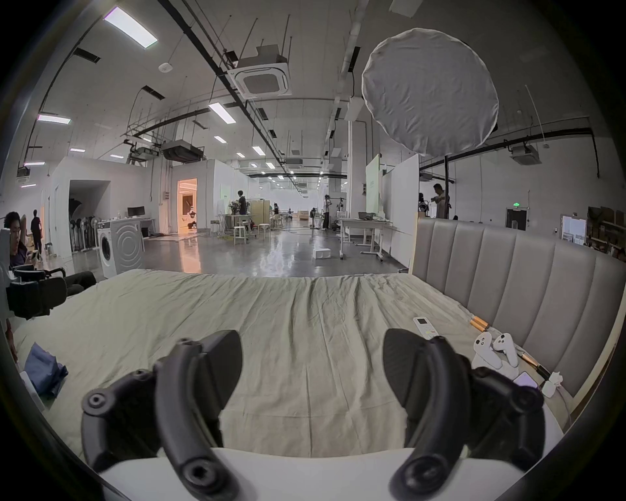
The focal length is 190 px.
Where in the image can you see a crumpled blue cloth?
(44, 369)

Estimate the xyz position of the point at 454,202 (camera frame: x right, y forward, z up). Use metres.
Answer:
(6.770, 6.991, 2.295)

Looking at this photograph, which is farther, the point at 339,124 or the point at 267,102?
the point at 339,124

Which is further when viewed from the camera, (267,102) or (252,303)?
(267,102)

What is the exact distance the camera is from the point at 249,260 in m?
3.256

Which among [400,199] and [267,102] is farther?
[267,102]

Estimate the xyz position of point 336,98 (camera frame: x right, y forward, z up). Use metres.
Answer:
(0.660, 4.035, 4.301)

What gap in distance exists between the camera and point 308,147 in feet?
23.884

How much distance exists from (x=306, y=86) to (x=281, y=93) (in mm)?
2429

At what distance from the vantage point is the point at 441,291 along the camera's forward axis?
2.440 ft

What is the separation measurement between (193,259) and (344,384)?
371.6 cm

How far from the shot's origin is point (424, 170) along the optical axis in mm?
7869

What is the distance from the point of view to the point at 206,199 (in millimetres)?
6210

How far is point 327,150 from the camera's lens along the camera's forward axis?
23.208ft

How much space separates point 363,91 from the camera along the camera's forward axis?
2.777 ft

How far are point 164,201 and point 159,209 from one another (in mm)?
455

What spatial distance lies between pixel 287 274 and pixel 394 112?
88.43 inches

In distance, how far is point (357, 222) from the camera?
3.276 meters
